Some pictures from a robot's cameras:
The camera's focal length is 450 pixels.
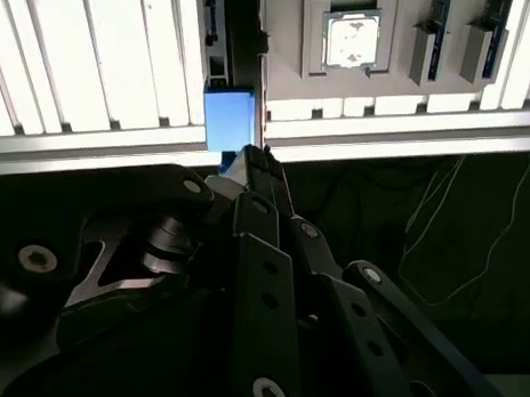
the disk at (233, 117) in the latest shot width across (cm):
2.0
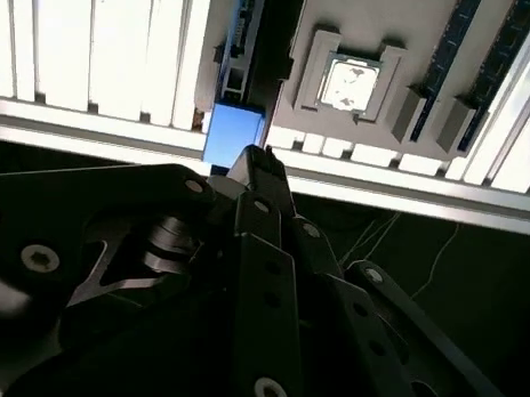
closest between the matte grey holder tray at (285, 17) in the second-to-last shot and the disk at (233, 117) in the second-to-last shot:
disk
